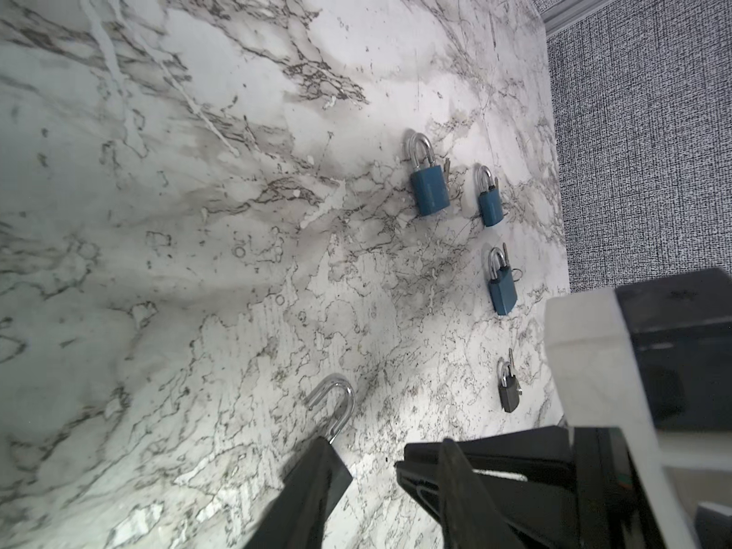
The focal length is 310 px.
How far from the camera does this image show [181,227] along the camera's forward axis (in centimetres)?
14.0

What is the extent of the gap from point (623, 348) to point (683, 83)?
752 millimetres

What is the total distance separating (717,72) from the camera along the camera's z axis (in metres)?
0.49

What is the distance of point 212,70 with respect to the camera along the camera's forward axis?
0.508ft

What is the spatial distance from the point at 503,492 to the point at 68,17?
23.7cm

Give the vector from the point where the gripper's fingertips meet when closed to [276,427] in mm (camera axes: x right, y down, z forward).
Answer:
(-50, 22, 68)

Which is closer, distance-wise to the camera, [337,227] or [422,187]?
[337,227]

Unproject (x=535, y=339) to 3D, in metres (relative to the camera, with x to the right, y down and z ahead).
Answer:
(0.250, 0.090, 0.438)

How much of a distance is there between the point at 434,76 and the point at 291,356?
0.28 m

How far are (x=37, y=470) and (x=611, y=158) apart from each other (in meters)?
0.83

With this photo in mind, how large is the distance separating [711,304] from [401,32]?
28.5cm

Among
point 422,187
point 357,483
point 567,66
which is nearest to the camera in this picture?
point 357,483

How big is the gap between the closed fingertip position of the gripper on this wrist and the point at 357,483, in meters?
0.12

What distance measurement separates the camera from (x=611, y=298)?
0.09 metres

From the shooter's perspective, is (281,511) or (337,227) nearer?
(281,511)

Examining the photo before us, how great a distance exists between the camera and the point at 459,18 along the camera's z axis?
0.35 m

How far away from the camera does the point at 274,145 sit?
0.572ft

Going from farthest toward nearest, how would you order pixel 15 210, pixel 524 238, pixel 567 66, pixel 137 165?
pixel 567 66, pixel 524 238, pixel 137 165, pixel 15 210

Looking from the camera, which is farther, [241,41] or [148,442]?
[241,41]

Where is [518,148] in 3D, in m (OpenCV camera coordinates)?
(0.229, -0.175, 0.450)

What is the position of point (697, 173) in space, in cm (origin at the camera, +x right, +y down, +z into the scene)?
(58.8, -16.9, 51.6)

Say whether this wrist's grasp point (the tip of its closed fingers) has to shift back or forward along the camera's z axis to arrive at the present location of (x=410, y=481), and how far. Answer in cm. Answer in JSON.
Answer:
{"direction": "forward", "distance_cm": 5.6}

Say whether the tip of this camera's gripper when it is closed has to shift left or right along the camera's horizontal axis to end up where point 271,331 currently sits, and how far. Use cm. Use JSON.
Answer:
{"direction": "left", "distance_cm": 5.4}

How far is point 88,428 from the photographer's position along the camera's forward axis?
11.4 cm

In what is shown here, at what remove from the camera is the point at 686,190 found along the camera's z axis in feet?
1.73

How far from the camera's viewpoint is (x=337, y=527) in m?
0.18

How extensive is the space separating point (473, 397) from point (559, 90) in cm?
68.6
